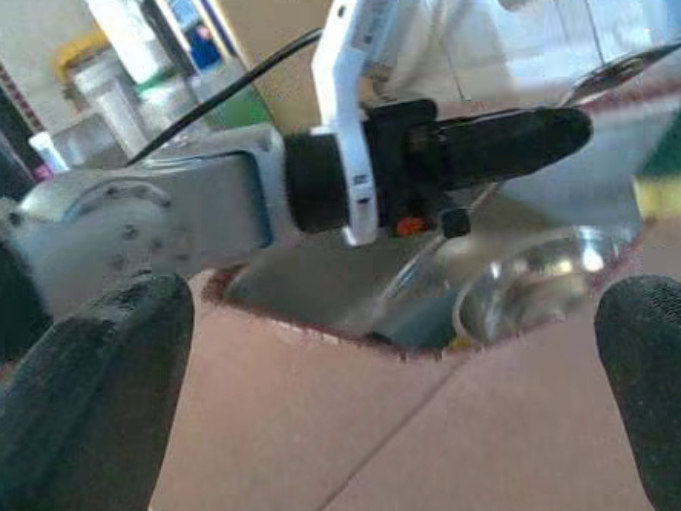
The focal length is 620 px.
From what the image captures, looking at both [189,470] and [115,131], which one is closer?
[189,470]

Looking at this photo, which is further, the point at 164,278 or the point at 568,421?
the point at 568,421

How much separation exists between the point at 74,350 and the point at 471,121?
24.4 centimetres

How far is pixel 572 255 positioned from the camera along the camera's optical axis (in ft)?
1.587

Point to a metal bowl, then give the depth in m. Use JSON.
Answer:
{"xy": [532, 281], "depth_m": 0.507}

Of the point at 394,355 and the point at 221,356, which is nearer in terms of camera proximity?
the point at 394,355

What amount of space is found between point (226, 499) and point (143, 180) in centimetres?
15.8

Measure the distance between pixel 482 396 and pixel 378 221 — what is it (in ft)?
0.296

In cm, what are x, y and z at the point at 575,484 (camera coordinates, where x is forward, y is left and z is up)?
(20.9, -8.1, -7.9)

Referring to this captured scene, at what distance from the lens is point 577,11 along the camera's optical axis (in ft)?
1.908

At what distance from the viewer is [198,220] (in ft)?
0.833

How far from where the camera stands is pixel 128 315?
0.078 m

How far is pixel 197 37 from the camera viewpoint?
0.760 meters

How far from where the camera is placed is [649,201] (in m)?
0.335

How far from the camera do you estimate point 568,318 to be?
0.292 metres

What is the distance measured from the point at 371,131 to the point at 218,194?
70mm

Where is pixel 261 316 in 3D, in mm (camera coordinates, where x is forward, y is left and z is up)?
(476, 60, -48)

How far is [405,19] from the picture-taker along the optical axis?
254 millimetres
